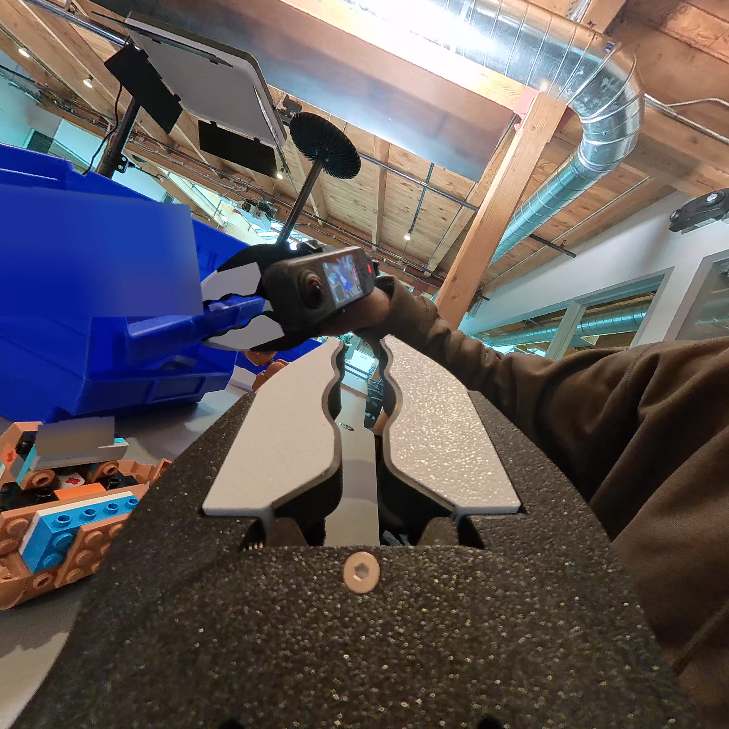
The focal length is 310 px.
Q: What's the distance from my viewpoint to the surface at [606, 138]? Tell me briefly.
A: About 5.4 ft.
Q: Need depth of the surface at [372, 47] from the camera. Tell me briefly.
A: About 6.7 ft from the camera.
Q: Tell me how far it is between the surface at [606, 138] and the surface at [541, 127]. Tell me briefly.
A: Roughly 1.2 ft.
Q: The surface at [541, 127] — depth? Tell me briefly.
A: That's 5.9 ft.
